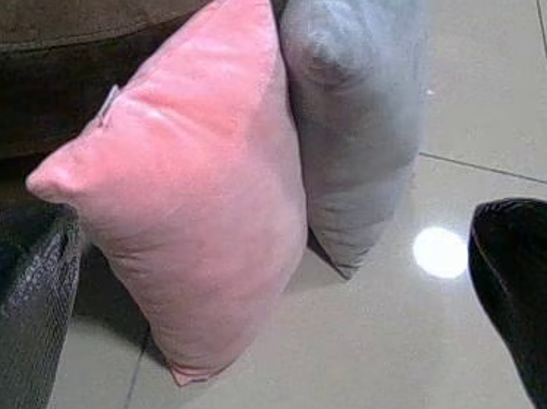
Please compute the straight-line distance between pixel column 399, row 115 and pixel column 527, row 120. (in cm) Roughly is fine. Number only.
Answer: 48
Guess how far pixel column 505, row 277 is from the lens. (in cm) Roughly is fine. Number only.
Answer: 10
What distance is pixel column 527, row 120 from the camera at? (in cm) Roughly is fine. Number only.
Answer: 98
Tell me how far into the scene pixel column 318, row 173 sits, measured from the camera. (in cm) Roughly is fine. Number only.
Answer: 65
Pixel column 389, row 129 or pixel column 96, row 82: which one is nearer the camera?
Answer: pixel column 96, row 82
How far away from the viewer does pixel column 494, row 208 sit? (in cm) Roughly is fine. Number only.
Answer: 10
